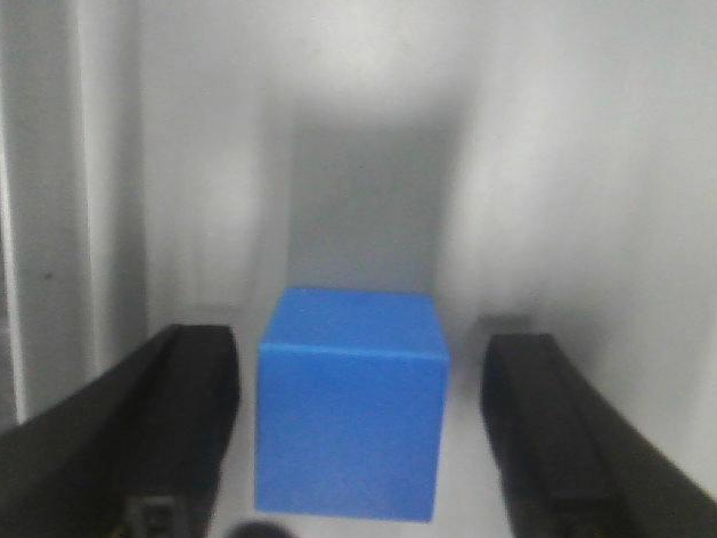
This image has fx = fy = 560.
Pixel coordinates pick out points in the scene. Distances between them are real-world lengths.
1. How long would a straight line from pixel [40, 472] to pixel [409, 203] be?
8.5 centimeters.
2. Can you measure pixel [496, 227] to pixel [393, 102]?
3.6 centimeters.
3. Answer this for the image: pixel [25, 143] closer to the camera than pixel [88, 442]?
Nope.
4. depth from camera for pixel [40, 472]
6.6 centimeters.
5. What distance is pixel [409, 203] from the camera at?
12.4 centimeters.
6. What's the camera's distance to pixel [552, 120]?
12.0 centimeters.
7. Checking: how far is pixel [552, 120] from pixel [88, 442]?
10.5 centimeters.
